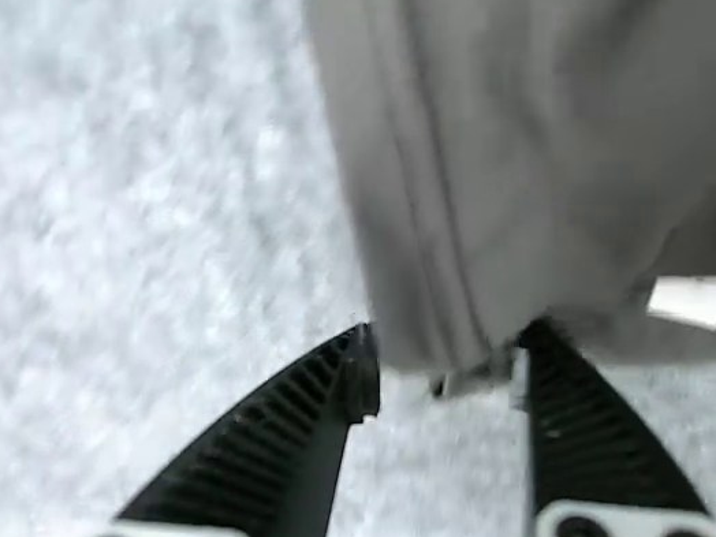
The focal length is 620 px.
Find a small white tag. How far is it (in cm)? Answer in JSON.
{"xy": [693, 301], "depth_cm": 12.9}
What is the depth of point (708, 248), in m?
0.12
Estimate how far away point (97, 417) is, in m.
0.15
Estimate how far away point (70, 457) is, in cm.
15.4
